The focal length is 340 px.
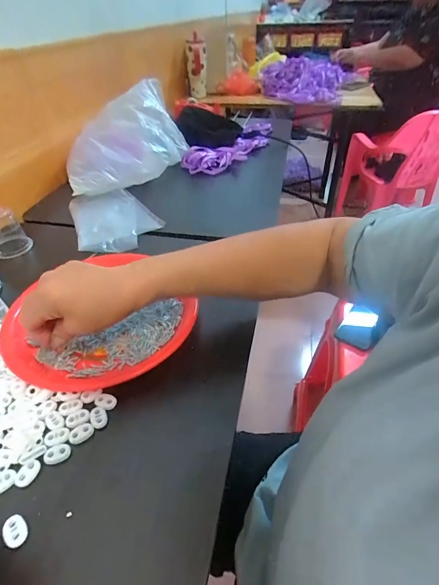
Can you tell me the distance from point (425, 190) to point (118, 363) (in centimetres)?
212.0

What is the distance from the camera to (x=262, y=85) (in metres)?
1.550

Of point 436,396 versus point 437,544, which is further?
point 436,396

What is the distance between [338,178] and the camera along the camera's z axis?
2.116 meters

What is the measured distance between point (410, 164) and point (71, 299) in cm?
191.1

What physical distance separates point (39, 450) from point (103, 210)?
1.500 feet

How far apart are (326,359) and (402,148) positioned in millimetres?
1402

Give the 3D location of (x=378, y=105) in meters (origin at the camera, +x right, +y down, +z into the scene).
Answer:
(0.740, -0.869, 1.563)

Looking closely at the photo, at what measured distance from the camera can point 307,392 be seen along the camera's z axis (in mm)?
956

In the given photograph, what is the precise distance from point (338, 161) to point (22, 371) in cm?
210.6

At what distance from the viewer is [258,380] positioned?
1.436 meters

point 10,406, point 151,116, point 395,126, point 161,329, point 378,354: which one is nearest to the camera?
point 378,354

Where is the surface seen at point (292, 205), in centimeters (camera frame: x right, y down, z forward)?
(49.3, -58.9, 226.8)

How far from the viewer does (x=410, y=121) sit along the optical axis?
1590 millimetres

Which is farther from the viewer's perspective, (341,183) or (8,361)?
(341,183)

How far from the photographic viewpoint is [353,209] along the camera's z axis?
241.5cm

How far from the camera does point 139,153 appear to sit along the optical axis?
28.39 inches

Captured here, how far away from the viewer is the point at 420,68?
75.65 inches

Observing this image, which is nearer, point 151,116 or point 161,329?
point 161,329

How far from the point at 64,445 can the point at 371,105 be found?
5.763ft

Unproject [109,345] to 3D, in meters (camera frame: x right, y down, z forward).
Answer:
(-0.131, 0.063, 0.399)

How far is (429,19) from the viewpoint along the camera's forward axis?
72.86 inches

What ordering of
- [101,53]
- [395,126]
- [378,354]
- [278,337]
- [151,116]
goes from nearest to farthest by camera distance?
[378,354]
[151,116]
[101,53]
[278,337]
[395,126]
